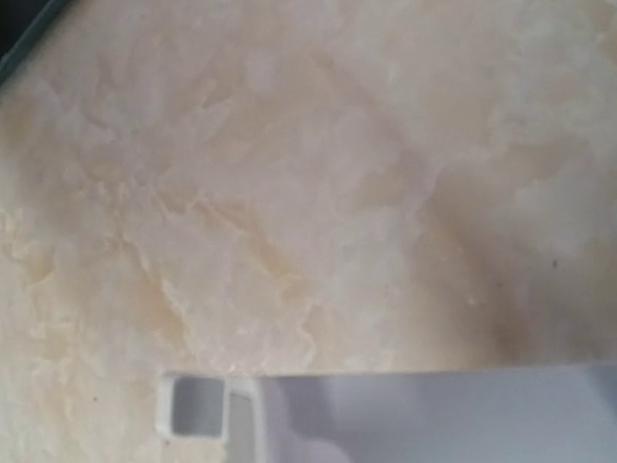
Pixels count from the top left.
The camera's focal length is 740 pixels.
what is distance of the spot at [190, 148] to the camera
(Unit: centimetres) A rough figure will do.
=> Around 29 centimetres.
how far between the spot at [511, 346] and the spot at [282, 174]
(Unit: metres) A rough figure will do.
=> Around 0.10 metres.
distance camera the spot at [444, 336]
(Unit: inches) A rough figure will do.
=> Around 9 inches.
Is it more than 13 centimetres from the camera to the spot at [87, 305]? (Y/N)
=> Y.
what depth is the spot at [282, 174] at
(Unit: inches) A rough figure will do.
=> Around 11 inches.
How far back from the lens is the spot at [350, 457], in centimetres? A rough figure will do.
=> Around 9 centimetres.
